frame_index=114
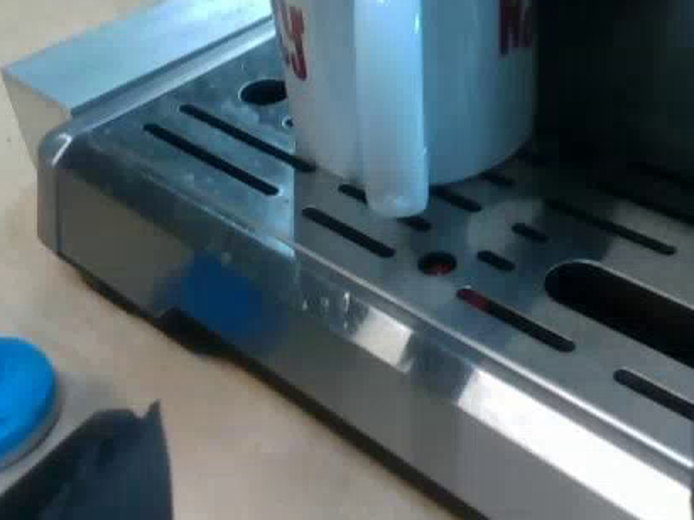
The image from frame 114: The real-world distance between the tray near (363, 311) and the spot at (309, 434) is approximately 6 cm.
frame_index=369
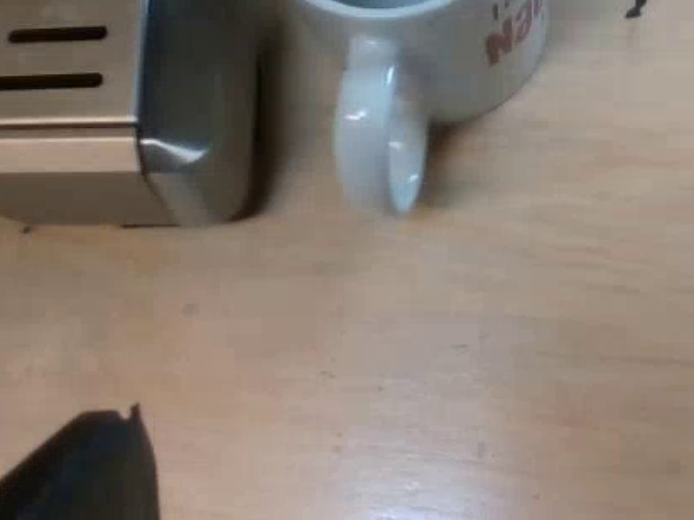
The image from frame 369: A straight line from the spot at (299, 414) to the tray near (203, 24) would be 14 cm long.
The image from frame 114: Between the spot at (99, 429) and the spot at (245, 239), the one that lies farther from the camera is the spot at (245, 239).
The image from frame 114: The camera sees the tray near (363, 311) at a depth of 28 cm.
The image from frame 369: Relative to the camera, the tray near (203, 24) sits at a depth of 34 cm.
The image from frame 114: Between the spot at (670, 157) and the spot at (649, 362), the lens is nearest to the spot at (649, 362).
